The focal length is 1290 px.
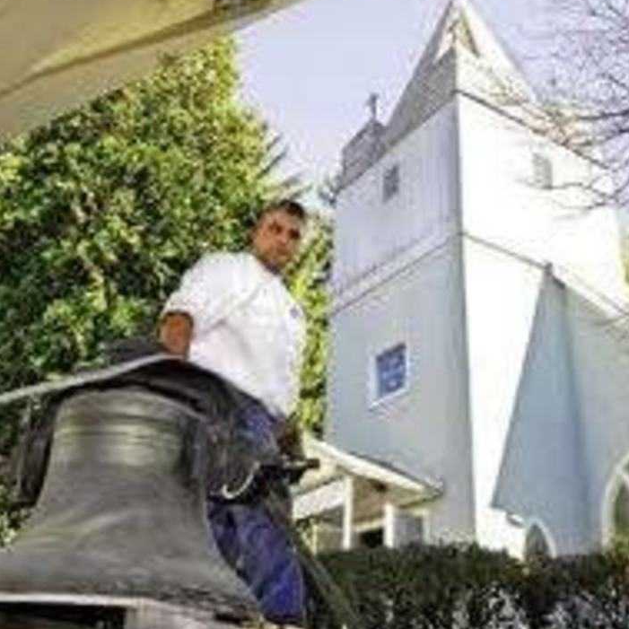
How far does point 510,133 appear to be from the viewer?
18135 mm

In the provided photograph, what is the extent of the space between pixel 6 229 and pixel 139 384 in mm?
19045

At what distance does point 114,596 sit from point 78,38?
4.42 feet

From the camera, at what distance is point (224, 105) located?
22.4 m

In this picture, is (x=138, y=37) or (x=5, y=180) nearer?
(x=138, y=37)

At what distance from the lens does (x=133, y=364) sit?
2.26 m

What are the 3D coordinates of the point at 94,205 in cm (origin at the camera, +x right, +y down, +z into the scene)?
(-353, -174, 2068)

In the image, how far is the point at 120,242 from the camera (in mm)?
20238

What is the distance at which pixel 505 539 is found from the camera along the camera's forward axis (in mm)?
15342

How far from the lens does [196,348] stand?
309 cm

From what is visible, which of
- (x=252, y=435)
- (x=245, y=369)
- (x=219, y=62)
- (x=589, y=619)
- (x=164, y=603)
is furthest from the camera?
(x=219, y=62)

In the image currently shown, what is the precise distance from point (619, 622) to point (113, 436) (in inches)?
301

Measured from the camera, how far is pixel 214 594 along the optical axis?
6.79ft

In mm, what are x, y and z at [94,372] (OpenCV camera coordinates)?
(-395, 105, 2313)

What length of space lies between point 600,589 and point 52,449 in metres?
7.67

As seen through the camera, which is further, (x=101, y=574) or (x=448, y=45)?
(x=448, y=45)

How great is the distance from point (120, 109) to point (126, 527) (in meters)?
19.8

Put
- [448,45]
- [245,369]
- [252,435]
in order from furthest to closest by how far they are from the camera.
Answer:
[448,45] > [245,369] > [252,435]

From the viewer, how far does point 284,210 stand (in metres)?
3.41

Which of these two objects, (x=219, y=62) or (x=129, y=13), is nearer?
(x=129, y=13)

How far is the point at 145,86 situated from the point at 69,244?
10.7ft

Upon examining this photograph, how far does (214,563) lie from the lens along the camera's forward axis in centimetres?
217

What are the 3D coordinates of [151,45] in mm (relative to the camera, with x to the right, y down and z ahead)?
(-360, -593, 2832)
